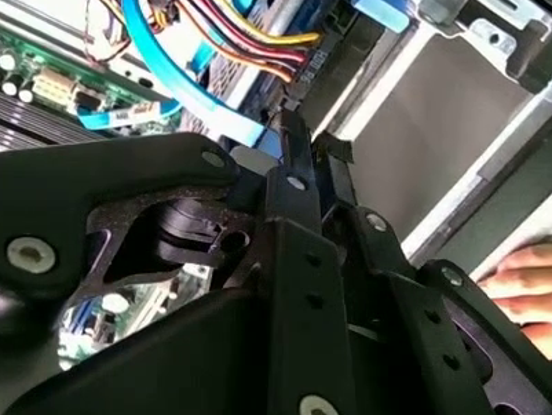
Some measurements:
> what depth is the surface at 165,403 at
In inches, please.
approx. 2.6 in
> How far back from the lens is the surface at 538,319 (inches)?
approx. 16.8 in
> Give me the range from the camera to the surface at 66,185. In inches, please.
approx. 3.3 in
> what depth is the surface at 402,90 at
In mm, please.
approx. 290 mm
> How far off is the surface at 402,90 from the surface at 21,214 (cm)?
approx. 24.8 cm
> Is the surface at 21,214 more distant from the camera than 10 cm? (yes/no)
no
